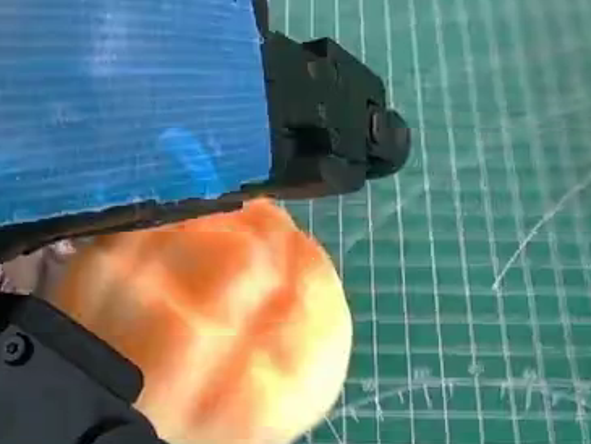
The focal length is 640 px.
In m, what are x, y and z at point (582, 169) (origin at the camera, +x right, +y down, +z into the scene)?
(0.096, -0.017, 0.219)

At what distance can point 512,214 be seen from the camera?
8.28 inches

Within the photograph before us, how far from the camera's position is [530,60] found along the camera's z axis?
0.243 m

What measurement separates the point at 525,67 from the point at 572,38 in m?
0.024

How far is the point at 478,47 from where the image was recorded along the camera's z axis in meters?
0.247

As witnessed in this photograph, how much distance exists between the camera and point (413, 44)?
248 mm

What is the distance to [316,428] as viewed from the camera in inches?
6.92

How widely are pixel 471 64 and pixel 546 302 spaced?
9.6cm

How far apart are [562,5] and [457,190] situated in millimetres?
97

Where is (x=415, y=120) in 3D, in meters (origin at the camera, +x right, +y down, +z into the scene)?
(0.042, -0.035, 0.230)

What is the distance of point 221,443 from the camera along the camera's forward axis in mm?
142

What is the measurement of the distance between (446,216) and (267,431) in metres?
0.101

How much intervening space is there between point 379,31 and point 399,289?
108mm

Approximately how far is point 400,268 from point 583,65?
109 mm

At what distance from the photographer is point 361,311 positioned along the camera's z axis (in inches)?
7.62

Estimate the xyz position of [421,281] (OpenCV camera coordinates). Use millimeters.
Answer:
(39, 19, 199)

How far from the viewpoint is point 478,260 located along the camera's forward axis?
0.202 metres

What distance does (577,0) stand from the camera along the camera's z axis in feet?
0.847
